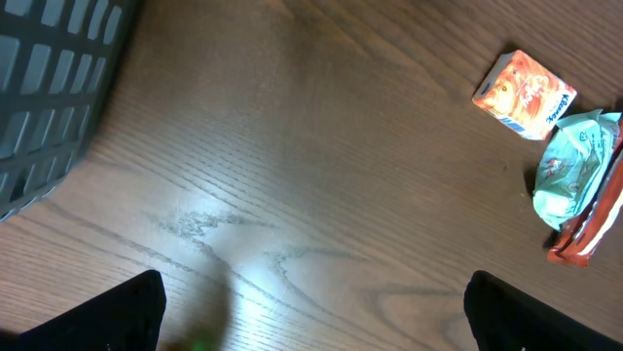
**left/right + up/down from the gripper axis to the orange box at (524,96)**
19.1 cm to the right, then 1.2 cm up

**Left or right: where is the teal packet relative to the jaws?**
right

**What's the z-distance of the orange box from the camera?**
28.3 cm

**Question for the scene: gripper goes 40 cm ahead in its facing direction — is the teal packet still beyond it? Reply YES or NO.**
NO

